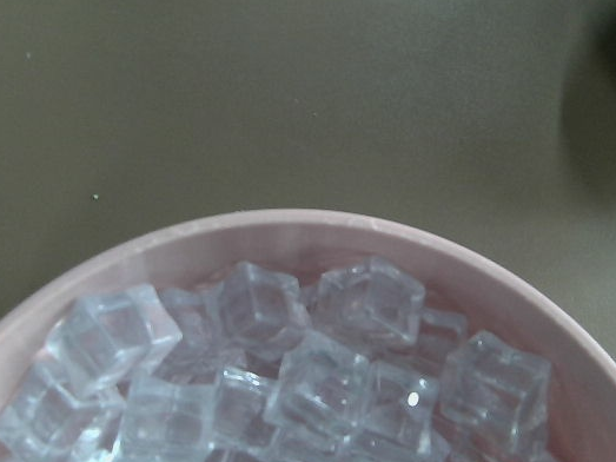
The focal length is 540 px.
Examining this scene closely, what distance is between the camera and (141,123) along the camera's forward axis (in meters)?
0.236

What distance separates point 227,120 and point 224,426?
5.06 inches

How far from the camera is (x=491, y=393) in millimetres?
154

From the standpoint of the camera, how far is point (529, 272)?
0.742 ft

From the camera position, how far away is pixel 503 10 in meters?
0.240

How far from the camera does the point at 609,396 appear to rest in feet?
0.424

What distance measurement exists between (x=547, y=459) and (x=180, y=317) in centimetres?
11.5

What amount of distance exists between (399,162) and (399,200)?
0.055ft

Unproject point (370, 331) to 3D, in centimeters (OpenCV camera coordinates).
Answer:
(1.8, 3.0, 16.0)

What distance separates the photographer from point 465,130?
0.233m

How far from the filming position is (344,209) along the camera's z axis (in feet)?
0.755

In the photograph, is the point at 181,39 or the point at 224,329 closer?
the point at 224,329

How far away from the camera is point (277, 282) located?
0.161 metres

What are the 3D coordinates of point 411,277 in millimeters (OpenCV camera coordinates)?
(29, 13, 153)

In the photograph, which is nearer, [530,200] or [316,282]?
[316,282]

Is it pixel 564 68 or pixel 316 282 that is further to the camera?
pixel 564 68

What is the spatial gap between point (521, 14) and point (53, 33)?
0.668 ft

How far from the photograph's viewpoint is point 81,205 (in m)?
0.232

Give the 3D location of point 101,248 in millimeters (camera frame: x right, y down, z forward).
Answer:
(-86, 7, 230)

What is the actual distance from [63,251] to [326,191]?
0.113 m

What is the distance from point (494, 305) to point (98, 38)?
200 millimetres
